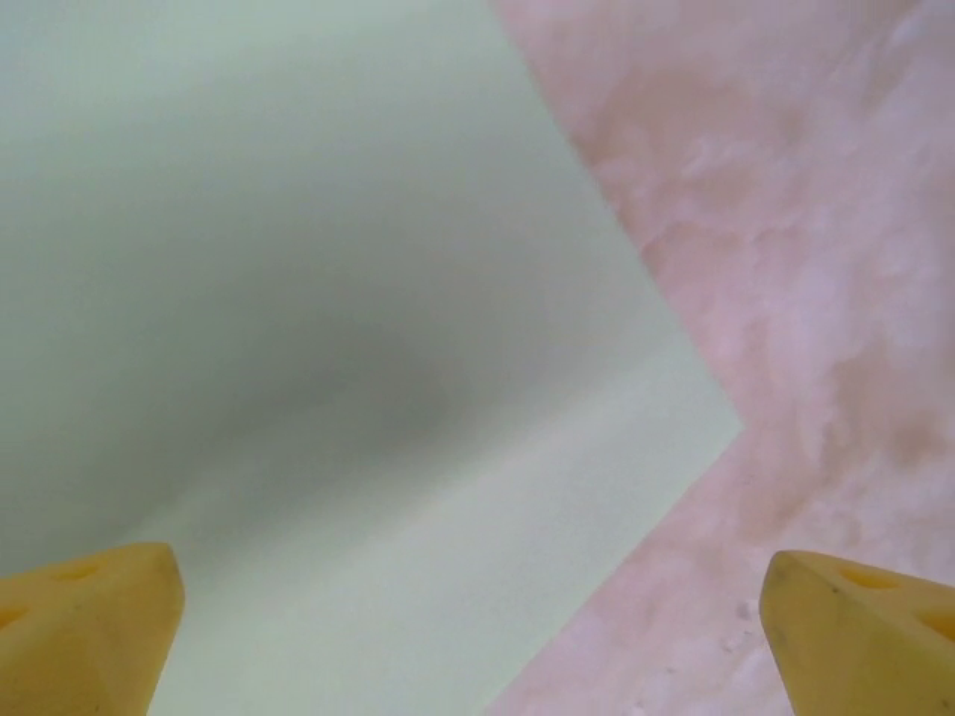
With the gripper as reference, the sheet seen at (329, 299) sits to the left.
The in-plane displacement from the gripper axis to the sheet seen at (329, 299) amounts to 3 cm to the left and 3 cm up.
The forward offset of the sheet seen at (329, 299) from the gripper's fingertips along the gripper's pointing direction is 4 cm.
